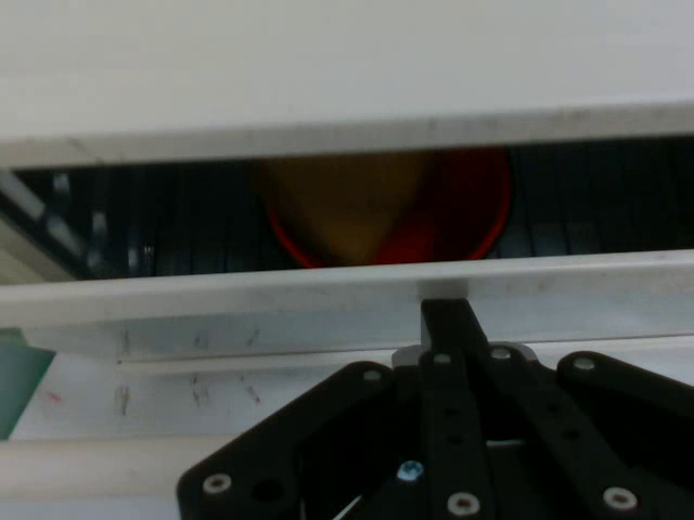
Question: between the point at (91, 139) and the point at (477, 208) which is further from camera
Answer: The point at (477, 208) lies farther out.

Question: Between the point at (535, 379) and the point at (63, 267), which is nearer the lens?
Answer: The point at (535, 379) is nearer.

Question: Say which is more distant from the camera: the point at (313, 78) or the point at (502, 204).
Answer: The point at (502, 204) is deeper.

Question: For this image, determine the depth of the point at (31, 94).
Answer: Approximately 16.3 cm.

